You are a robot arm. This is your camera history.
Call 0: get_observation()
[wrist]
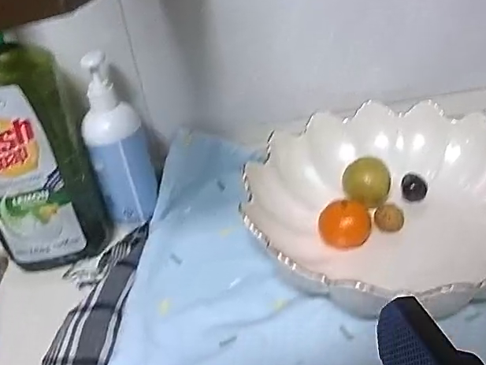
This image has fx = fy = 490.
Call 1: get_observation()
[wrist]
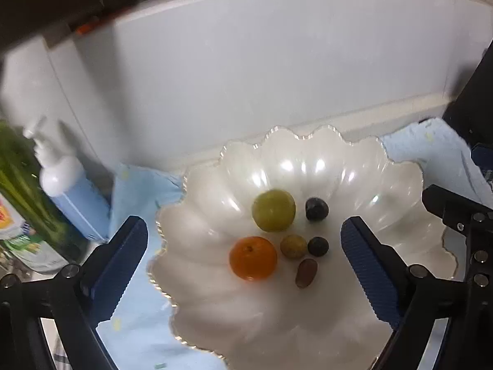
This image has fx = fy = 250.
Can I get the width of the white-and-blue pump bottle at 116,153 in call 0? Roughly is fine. Around 6 centimetres.
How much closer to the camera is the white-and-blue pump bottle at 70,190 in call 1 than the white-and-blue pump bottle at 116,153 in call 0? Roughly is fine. 22 centimetres.
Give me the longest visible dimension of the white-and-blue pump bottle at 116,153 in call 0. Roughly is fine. Around 18 centimetres.
